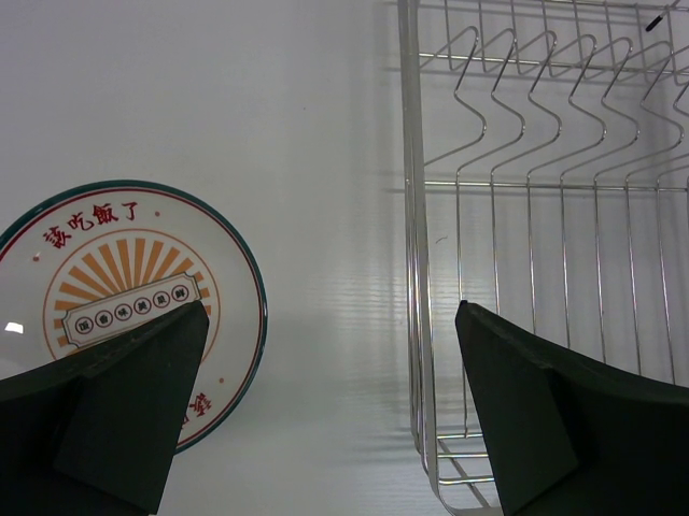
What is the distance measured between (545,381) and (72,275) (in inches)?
12.82

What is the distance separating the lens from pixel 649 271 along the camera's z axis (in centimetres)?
37.3

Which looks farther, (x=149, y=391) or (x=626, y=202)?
(x=626, y=202)

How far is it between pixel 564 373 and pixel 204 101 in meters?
0.336

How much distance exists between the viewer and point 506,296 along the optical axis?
13.86 inches

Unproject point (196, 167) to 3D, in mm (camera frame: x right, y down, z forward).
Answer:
(-120, -72, 331)

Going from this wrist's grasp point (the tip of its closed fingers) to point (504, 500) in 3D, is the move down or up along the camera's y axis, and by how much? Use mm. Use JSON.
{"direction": "down", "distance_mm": 43}

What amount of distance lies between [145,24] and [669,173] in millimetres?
478

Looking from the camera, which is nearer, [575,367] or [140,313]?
[575,367]

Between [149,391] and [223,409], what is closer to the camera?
[149,391]

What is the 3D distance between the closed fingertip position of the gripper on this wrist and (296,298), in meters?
0.183

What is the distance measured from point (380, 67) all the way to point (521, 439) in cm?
33.7

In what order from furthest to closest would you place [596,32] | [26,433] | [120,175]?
[596,32] > [120,175] > [26,433]

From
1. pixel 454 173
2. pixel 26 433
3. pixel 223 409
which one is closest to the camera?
pixel 26 433

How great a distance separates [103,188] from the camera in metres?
0.299

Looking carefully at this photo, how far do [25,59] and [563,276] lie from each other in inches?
18.42

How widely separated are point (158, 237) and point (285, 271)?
0.098 m

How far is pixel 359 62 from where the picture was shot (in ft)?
1.179

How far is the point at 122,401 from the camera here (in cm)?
9.3

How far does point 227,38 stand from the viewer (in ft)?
1.137

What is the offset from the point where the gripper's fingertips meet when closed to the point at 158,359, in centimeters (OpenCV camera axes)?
(-4.3, 0.8, -3.8)

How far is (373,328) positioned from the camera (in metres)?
0.334

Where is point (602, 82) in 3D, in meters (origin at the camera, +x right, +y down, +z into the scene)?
(0.237, -0.165, 0.390)

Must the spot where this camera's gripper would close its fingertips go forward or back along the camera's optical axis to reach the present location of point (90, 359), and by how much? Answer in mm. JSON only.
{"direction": "back", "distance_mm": 58}

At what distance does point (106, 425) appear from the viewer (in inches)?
3.40

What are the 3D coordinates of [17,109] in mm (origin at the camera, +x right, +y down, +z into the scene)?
(-252, -114, 318)

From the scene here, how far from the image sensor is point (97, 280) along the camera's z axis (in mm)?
306
